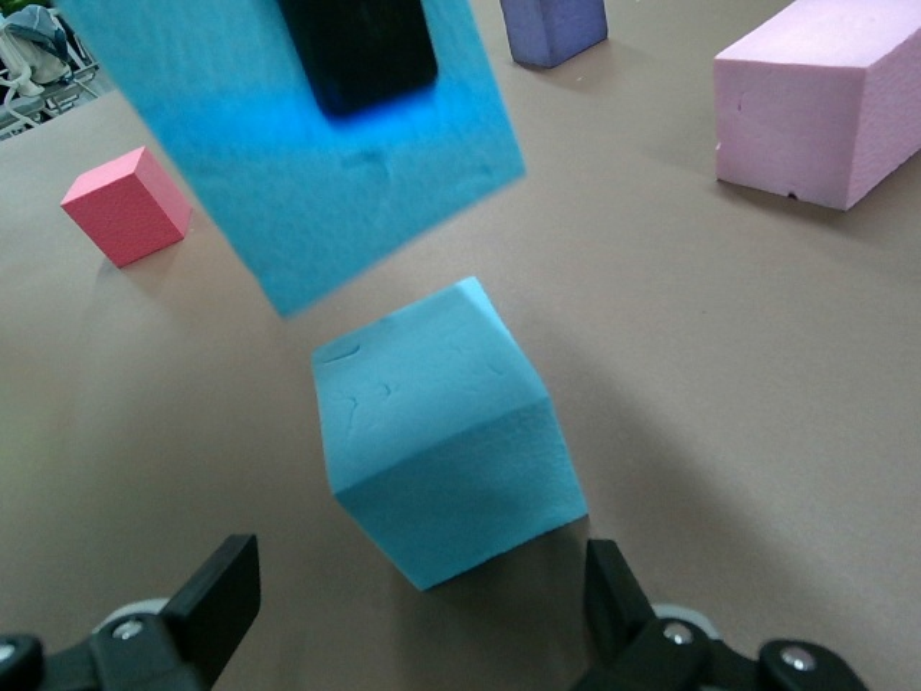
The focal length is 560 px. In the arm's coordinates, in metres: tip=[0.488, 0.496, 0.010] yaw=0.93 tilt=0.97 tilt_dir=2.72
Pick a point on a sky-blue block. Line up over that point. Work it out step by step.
Sky-blue block: at (314, 195)
Where the gripper would land: (427, 550)
Error right in the image ≈ 0.006 m, after correcting for the viewing angle (in raw pixels, the point is left of the landing spot)
Error up in the image ≈ 0.043 m
Image right, in the arm's axes = (cos(yaw), sin(yaw)) = (cos(0.93), sin(0.93)) = (0.598, 0.802)
Image up, in the arm's axes = (-sin(yaw), cos(yaw)) = (-0.802, 0.598)
Move = error right × image right + error up × image up = 0.006 × (0.598, 0.802) + 0.043 × (-0.802, 0.598) = (-0.031, 0.031) m
Target = tip + move = (0.488, 0.496) + (-0.031, 0.031) = (0.457, 0.527) m
Distance to move = √((-0.031)² + 0.031²) = 0.044 m
Already lined up (within 0.02 m)? 0.044 ≥ 0.02, so no
